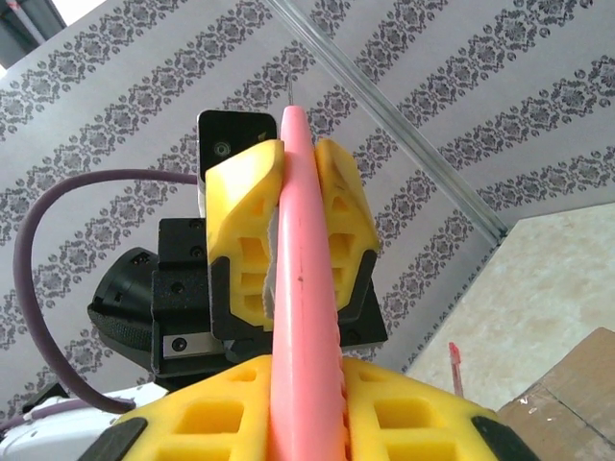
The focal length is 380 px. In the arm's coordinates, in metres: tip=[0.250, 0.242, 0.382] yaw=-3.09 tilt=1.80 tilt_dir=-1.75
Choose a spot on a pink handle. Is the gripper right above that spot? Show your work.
Pink handle: pixel (306, 318)
Where the gripper would land: below the image
Offset right in the image ≈ 0.014 m
Offset up in the image ≈ -0.015 m, after correcting for the viewing angle (in raw pixels, the point is above the landing spot)
Image right, in the arm's axes = (cos(yaw), sin(yaw)) = (cos(-3.09), sin(-3.09)) = (-0.999, -0.052)
Image up, in the arm's axes = (-sin(yaw), cos(yaw)) = (0.052, -0.999)
Move = offset right × image right + offset up × image up = 0.014 × (-0.999, -0.052) + (-0.015) × (0.052, -0.999) = (-0.015, 0.014) m
New position = tip + move = (0.250, 0.242) + (-0.015, 0.014) = (0.235, 0.256) m
Distance to move = √((-0.015)² + 0.014²) = 0.021 m
Lined up (within 0.02 m)? 0.021 ≥ 0.02, so no
